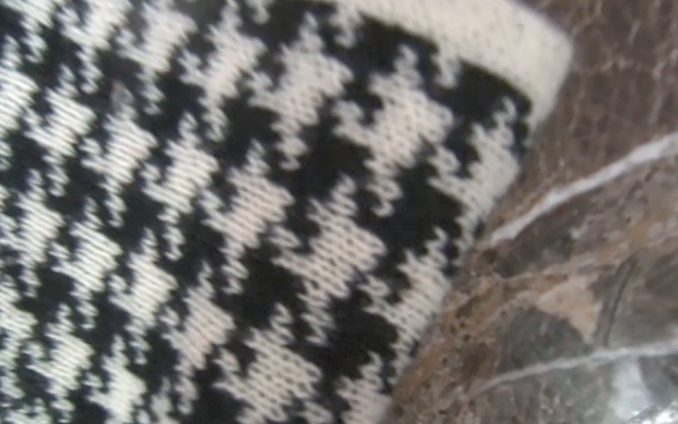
Input: Pixel (381,25) is how far from the black-and-white houndstooth blanket located at (153,221), in centimetres? Return JSON.
Output: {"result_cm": 6.5}
Input: What's the distance from my viewpoint to pixel (291,61), in centimetres? Return JSON.
Output: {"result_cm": 11.3}
Input: The black-and-white houndstooth blanket located at (153,221) — depth, in centimetres? Return JSON.
Output: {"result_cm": 11.8}
